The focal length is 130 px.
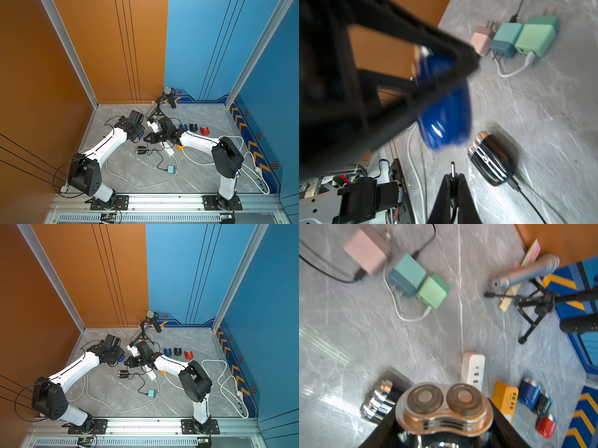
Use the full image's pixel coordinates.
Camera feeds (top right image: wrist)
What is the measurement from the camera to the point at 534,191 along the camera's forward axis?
161mm

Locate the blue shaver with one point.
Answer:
[447,120]

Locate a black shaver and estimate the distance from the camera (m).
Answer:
(492, 160), 0.178 m

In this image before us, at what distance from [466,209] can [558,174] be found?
153mm

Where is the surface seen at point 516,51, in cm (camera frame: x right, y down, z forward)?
(12.1, -10.0, 21.6)

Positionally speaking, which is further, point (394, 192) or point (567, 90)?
point (394, 192)

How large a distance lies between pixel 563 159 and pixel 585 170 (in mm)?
20

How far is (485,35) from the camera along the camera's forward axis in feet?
0.784

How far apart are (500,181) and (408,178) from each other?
0.976 ft

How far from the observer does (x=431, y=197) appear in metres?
0.296

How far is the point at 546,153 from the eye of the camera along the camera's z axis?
16.0 cm

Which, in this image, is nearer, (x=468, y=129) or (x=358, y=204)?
(x=468, y=129)

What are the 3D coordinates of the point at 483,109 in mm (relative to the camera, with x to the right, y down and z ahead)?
(68, -5, 242)

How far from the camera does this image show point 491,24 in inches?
10.52

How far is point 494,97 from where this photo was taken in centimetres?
22.9

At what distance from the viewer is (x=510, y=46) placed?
201 mm

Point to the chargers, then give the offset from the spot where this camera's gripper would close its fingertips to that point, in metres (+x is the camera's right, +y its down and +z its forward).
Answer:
(511, 38), offset (0.099, -0.161, 0.103)

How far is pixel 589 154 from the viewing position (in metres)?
0.133

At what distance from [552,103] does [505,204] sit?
15.1cm

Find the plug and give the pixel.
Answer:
(453,167)
